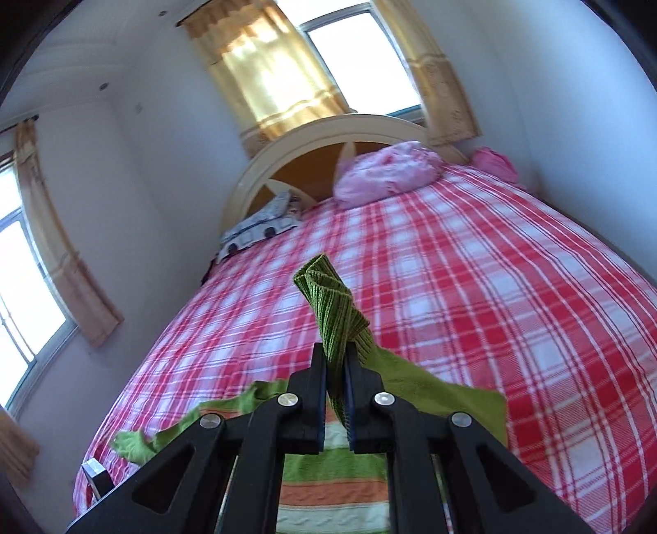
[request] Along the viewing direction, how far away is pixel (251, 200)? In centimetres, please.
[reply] Around 170.5 cm.
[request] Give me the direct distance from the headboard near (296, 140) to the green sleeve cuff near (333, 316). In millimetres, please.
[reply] The distance is about 1636 mm.
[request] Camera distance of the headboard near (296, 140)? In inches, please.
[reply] Roughly 56.3 in.
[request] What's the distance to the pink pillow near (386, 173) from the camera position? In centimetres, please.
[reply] 112.3 cm from the camera.
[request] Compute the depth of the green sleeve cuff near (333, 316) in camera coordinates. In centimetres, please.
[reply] Close to 10.8 cm.
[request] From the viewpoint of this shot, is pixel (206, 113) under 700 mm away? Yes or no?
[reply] No.
